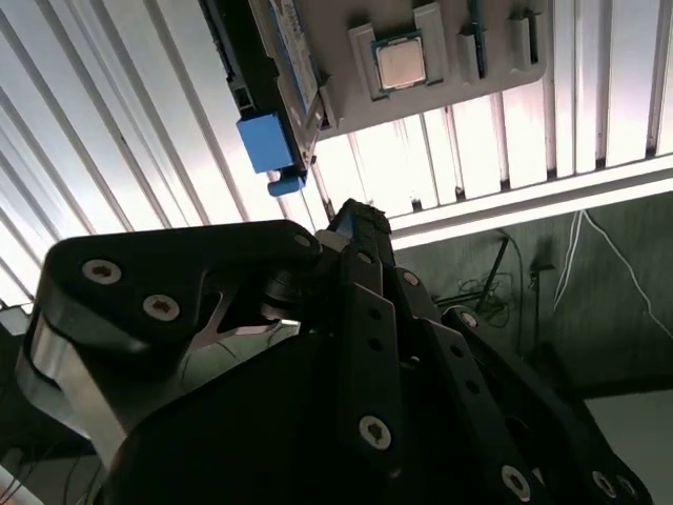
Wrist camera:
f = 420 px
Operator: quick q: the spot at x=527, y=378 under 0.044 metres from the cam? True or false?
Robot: false
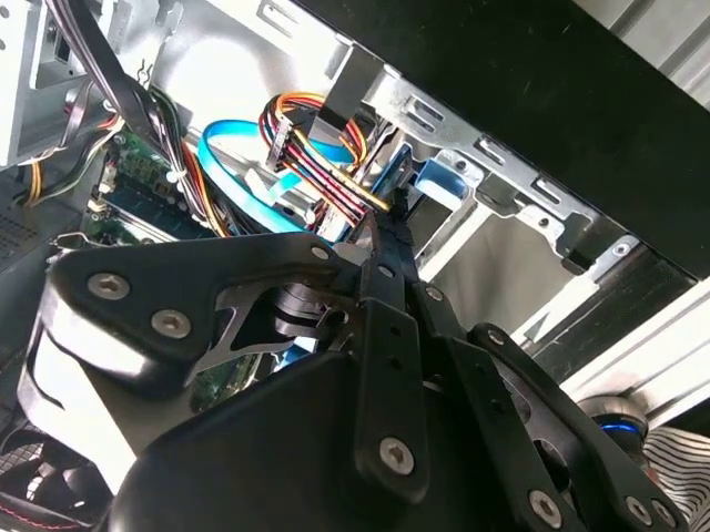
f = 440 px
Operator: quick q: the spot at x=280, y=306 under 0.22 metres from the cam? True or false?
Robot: true
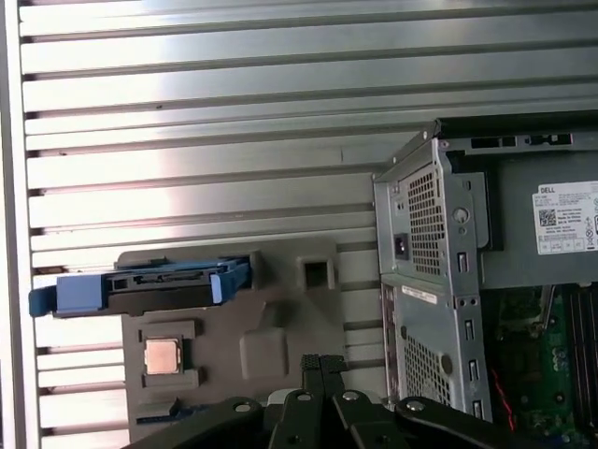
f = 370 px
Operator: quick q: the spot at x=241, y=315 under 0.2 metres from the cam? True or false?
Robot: false
